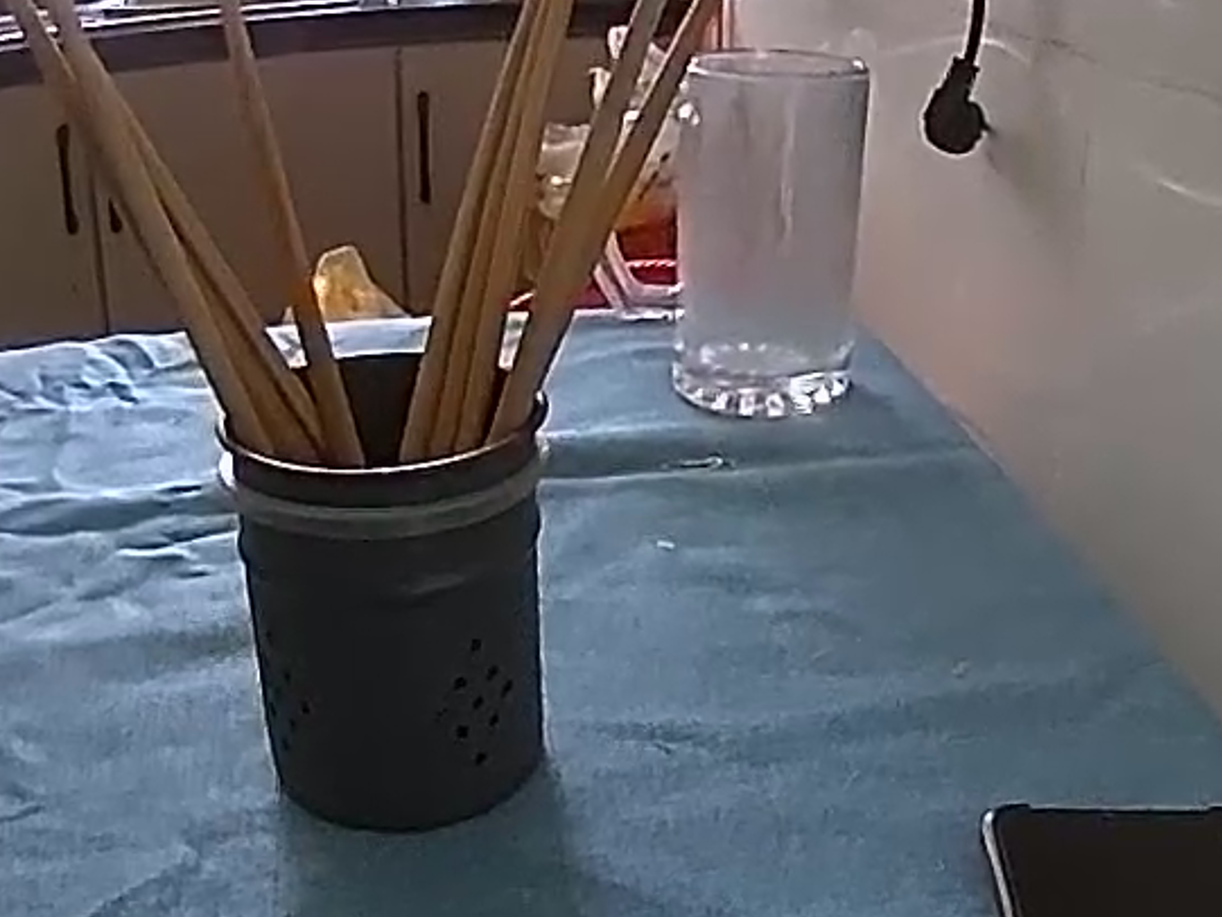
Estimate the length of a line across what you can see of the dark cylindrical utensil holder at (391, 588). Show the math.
Actual size ≈ 7.1 cm
Opposite edges: (256, 645), (538, 608)
Apparent size = √((538 - 256)² + (645 - 608)²) = 284 px
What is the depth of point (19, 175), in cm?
135.7
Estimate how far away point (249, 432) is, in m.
0.315
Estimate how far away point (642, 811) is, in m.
0.357
